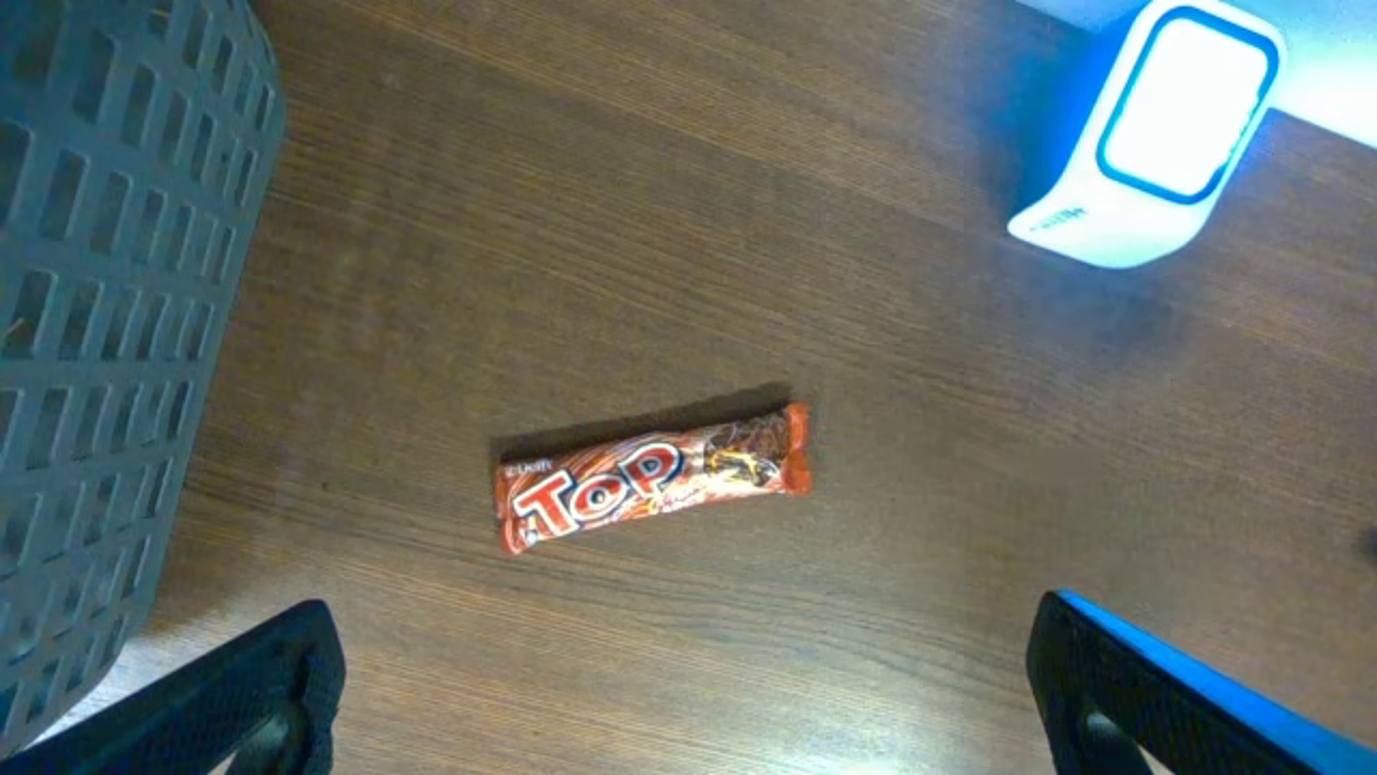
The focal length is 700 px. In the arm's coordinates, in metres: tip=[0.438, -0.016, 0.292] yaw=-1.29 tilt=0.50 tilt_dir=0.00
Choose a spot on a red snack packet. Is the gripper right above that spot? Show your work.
Red snack packet: at (629, 481)
Spot straight below the gripper: (608, 463)
Offset right in the image ≈ 0.011 m
Offset up in the image ≈ -0.009 m
Image right, in the arm's axes = (cos(yaw), sin(yaw)) = (cos(-1.29), sin(-1.29)) = (0.277, -0.961)
Image up, in the arm's axes = (-sin(yaw), cos(yaw)) = (0.961, 0.277)
Move = offset right × image right + offset up × image up = 0.011 × (0.277, -0.961) + (-0.009) × (0.961, 0.277) = (-0.006, -0.013) m
New position = tip + move = (0.438, -0.016) + (-0.006, -0.013) = (0.432, -0.029) m
Distance to move = √((-0.006)² + (-0.013)²) = 0.014 m
Lined up (within 0.02 m)? 0.014 < 0.02, so yes
